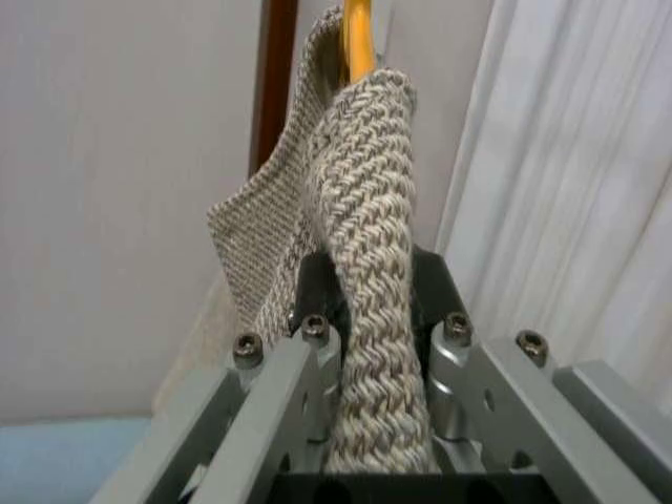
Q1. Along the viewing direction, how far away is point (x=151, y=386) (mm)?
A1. 669

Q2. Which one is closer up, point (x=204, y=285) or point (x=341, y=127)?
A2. point (x=341, y=127)

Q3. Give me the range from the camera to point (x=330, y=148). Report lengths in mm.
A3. 127

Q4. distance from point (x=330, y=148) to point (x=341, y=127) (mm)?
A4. 7

